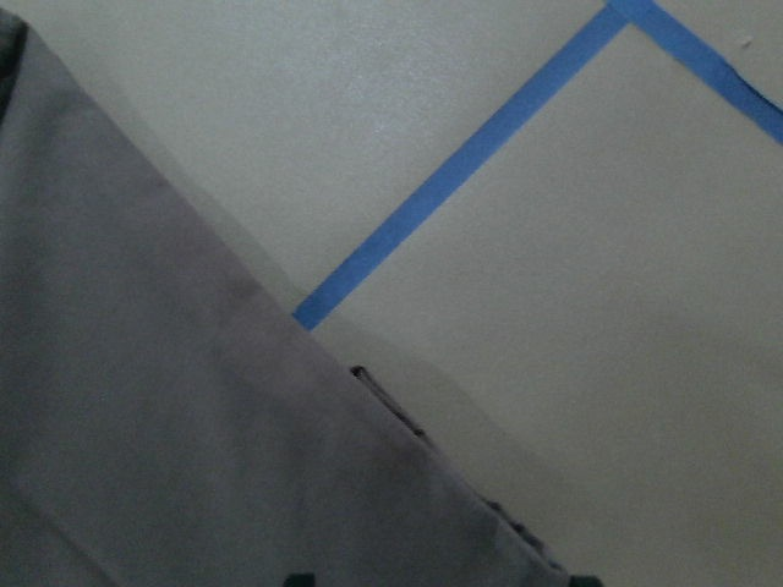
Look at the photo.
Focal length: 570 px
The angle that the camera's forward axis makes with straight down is 14°.
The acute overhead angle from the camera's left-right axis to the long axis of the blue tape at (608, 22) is 43°.
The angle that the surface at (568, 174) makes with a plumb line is 90°.
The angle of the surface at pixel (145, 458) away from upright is 84°.
